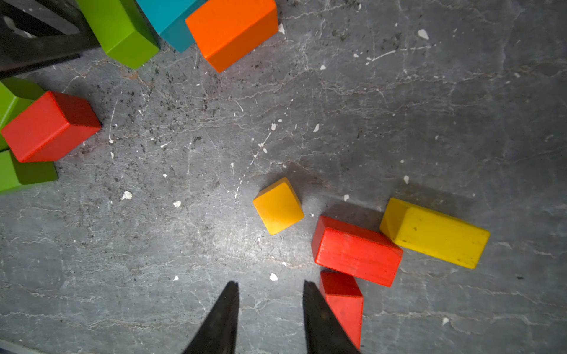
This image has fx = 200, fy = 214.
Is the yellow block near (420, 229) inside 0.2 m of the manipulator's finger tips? Yes.
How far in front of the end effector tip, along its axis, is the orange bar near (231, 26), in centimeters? Around 10.1 cm.
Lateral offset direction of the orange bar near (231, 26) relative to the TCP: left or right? Left.
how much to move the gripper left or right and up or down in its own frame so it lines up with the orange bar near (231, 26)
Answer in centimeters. Left 3.1 cm, up 11.3 cm.
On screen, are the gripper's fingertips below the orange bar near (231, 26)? Yes.
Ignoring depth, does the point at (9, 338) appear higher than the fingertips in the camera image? No.
